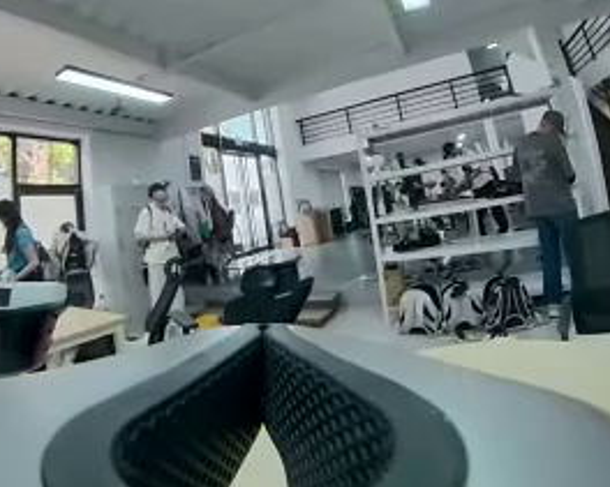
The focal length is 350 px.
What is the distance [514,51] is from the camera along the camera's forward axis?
22.949ft

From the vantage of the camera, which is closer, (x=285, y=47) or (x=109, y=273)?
(x=285, y=47)

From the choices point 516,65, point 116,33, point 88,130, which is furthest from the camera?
point 516,65

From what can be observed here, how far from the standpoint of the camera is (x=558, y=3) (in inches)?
104.61

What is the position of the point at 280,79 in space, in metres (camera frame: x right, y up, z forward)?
(-0.281, 2.065, 4.043)

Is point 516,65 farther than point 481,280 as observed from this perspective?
Yes

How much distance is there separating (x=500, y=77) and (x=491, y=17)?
20.434 feet

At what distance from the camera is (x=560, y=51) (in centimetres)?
280.7

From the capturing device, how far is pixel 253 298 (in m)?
1.622

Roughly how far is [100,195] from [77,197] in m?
0.498

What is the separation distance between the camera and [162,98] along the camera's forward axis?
9.918 feet

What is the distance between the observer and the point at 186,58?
2.782 meters

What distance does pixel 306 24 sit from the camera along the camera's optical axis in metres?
2.733

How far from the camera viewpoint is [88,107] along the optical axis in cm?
372.1

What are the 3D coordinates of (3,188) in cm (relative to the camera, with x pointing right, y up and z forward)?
(-349.6, 46.8, 315.9)

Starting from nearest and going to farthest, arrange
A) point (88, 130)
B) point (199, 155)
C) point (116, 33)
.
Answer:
1. point (116, 33)
2. point (88, 130)
3. point (199, 155)

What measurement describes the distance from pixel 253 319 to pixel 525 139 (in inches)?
100.43

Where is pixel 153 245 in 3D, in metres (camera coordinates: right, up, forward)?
(-1.697, -0.073, 3.740)

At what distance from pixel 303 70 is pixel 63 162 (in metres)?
3.368

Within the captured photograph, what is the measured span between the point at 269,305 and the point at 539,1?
3.952 metres

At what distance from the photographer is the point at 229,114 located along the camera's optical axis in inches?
166.96

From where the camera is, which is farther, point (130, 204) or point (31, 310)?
point (130, 204)

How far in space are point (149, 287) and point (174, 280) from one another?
2.075m
